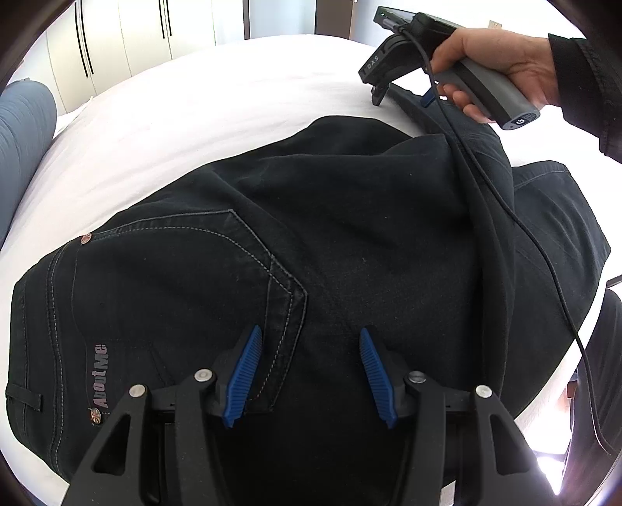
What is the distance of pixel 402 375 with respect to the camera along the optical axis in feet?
0.28

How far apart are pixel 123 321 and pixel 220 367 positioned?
116mm

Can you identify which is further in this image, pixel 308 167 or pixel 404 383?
pixel 308 167

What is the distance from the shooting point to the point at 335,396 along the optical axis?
0.386ft

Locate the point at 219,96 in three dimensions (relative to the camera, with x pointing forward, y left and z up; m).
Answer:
(0.295, 0.149, 0.282)

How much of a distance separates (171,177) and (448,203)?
256 mm

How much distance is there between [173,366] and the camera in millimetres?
126

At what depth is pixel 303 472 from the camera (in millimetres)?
101

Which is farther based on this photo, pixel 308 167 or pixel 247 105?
pixel 247 105

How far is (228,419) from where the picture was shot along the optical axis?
0.07 meters

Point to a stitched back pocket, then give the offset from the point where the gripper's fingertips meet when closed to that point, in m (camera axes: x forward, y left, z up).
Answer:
(175, 280), offset (0.015, 0.092, 0.026)

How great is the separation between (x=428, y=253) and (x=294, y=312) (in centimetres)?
9.5

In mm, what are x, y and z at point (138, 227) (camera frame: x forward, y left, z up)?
(157, 141, 34)

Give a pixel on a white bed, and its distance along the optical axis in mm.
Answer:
(187, 117), 264 mm

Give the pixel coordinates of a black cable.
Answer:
(504, 204)

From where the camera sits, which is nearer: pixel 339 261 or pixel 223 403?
pixel 223 403

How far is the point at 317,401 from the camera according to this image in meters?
0.12

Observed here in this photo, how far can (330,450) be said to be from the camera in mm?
107

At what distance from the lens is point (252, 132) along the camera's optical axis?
235 millimetres
